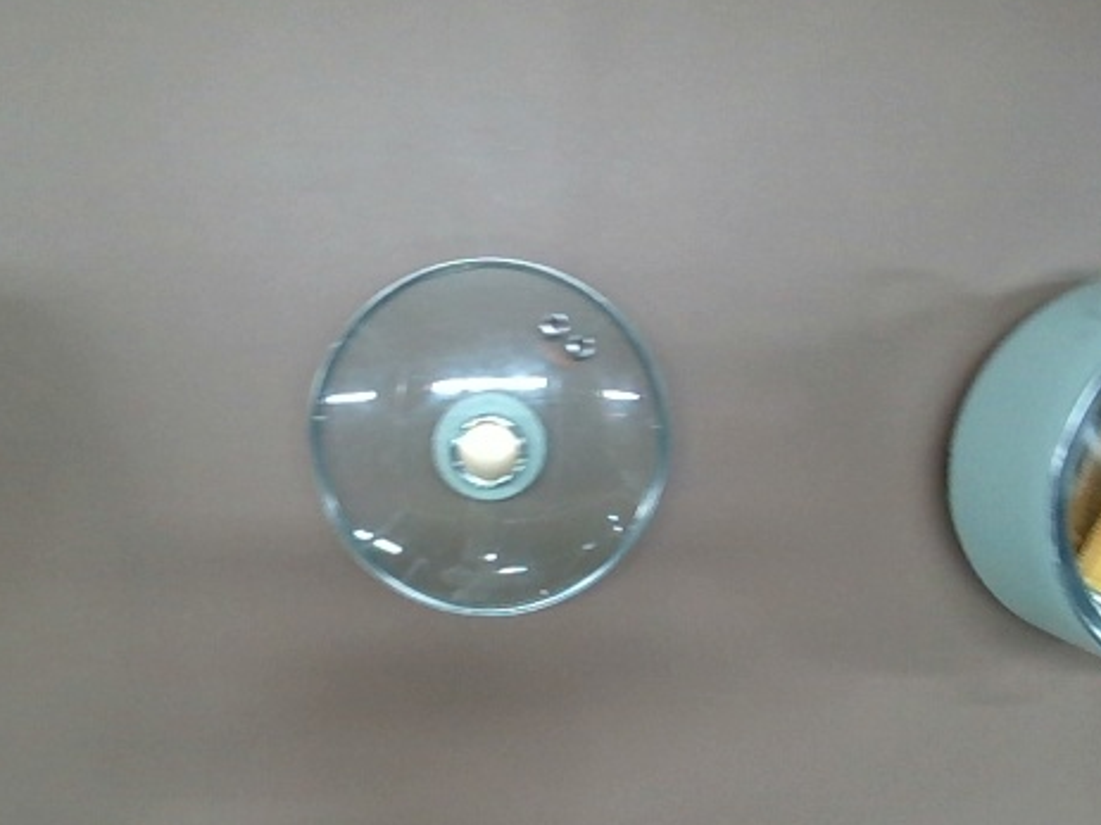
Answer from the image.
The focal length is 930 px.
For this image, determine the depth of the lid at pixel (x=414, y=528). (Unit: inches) Around 25 in
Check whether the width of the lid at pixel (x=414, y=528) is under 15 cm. No
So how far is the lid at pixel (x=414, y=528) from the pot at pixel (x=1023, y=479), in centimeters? Around 38 cm
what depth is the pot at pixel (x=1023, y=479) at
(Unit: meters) Around 0.53 m
